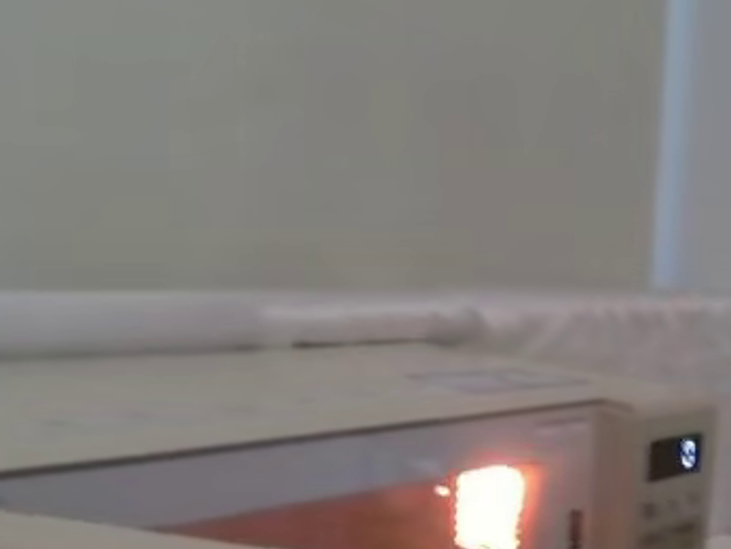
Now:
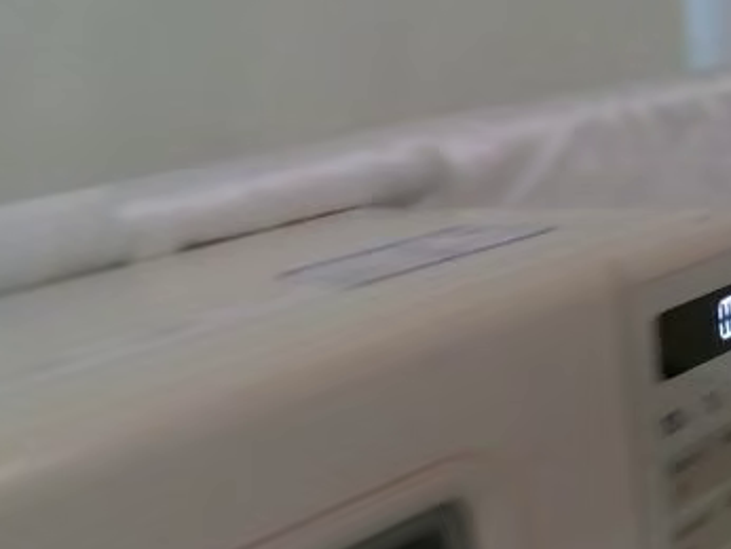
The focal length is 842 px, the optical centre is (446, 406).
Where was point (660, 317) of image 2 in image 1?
[651, 443]
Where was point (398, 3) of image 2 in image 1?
[453, 198]
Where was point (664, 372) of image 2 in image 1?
[649, 477]
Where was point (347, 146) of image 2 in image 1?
[416, 297]
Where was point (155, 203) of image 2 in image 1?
[286, 311]
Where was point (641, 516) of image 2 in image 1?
out of view
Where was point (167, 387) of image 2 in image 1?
[409, 422]
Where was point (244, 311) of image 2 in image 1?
[411, 393]
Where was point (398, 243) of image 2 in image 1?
[480, 372]
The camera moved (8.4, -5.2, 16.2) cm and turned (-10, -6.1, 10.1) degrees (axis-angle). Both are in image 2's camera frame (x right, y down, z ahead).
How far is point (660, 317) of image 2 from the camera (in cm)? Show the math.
Same point in image 1: (651, 443)
Lens distortion: small
Without the rotation = (651, 443) rotated by (10, 6.1, -10.1) degrees = (742, 248)
Shift in x = 742 − 660 = 82 px
Pixels from centre = 742 − 446 = 296 px
Depth = (focal length × move right − pixels from centre × move ahead) ÷ shift = (842 × 8.4 − 296 × 16.2) ÷ 82 = (7072.8 − 4795.2) ÷ 82 = 2277.6 ÷ 82 = 27.8 cm
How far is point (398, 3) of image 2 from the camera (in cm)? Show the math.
Same point in image 1: (453, 198)
Lens distortion: small
Without the rotation = (453, 198) rotated by (10, 6.1, -10.1) degrees = (493, 27)
Shift in x = 493 − 398 = 95 px
Pixels from centre = 493 − 446 = 47 px
Depth = (focal length × move right − pixels from centre × move ahead) ÷ shift = (842 × 8.4 − 47 × 16.2) ÷ 95 = (7072.8 − 761.4) ÷ 95 = 6311.4 ÷ 95 = 66.4 cm
